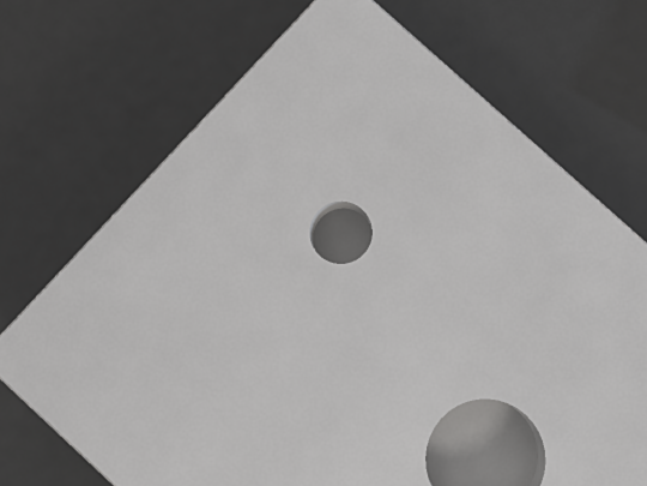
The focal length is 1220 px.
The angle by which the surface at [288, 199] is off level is 0°.
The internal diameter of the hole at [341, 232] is 0.013 m.
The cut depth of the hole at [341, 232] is 0.012 m.
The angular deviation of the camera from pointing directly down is 6°.
